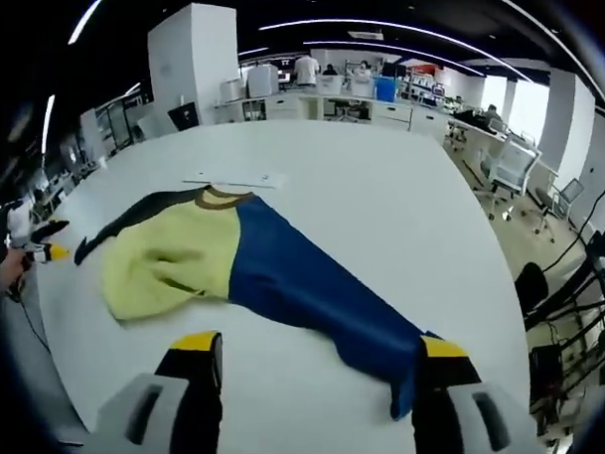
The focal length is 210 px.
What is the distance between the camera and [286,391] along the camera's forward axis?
0.14 m

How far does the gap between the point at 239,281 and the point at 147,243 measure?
8.90 inches

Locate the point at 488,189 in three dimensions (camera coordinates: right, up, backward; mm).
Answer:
(2169, 497, -1719)

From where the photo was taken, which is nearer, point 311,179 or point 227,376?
point 227,376

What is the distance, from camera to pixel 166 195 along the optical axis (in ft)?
1.39

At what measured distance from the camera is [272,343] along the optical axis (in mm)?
183

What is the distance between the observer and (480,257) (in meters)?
0.24

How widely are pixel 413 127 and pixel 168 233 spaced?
7.152ft

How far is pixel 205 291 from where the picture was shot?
21.8cm

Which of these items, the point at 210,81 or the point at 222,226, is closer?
the point at 222,226

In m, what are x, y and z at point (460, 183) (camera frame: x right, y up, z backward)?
(0.399, 0.120, -0.415)

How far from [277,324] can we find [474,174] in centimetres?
320.8

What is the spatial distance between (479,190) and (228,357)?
8.978 feet

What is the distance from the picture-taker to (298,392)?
0.14 meters

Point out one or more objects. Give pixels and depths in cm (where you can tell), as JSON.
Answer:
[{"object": "sheet", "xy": [234, 180], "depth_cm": 44.8}, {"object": "blue cuff", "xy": [408, 380]}, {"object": "blue sleeve", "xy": [316, 288], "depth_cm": 22.2}]

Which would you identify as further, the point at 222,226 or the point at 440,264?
the point at 222,226

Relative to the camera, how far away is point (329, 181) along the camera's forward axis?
418 mm

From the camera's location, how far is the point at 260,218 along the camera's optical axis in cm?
33.0
